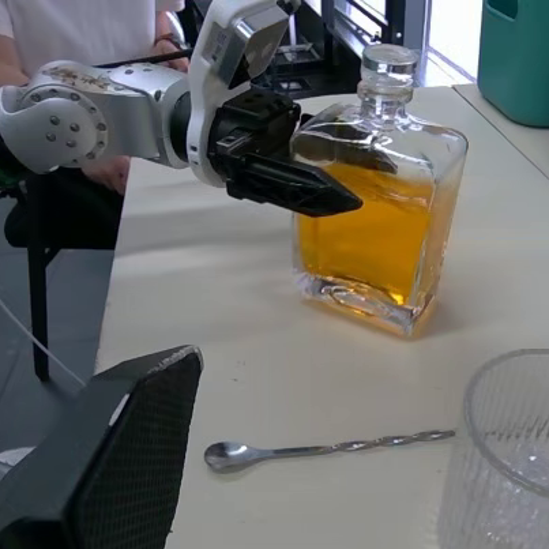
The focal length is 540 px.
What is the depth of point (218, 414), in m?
0.300
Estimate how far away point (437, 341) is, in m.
0.344
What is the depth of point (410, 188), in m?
0.293
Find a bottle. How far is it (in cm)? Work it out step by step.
Location: (367, 262)
Opposite edges: (343, 311), (401, 46)
Size in pixels = √((401 - 343)² + (311 - 46)²) = 271 px
True size ≈ 16.2 cm
Depth = focal length · true size / size in pixels = 540 · 16.2 / 271 = 32.3 cm
